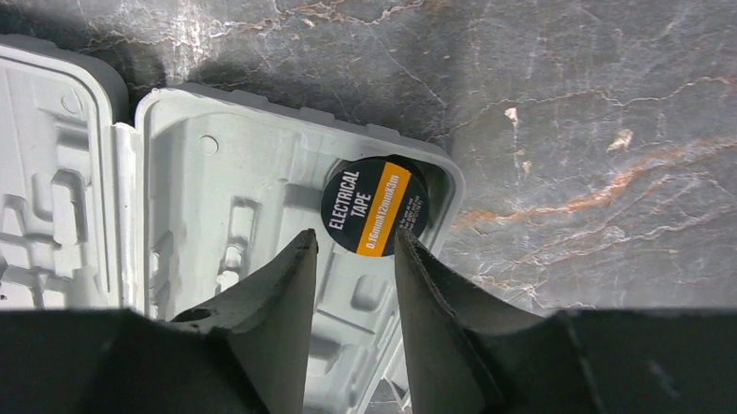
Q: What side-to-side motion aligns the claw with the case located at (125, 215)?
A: left 9.3 centimetres
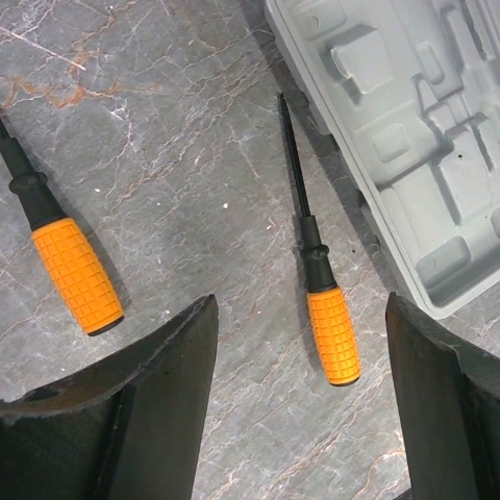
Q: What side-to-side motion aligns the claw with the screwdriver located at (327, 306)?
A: right 1.2 centimetres
